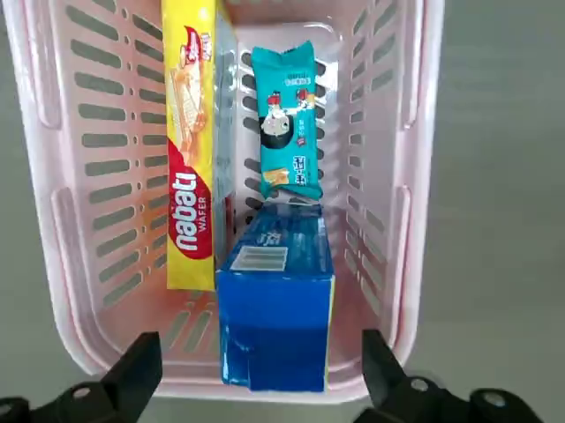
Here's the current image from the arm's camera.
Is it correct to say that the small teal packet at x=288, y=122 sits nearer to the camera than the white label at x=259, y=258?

no

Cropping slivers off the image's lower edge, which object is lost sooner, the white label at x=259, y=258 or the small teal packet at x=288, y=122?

the white label

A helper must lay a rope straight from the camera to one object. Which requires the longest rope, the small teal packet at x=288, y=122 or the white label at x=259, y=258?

the small teal packet

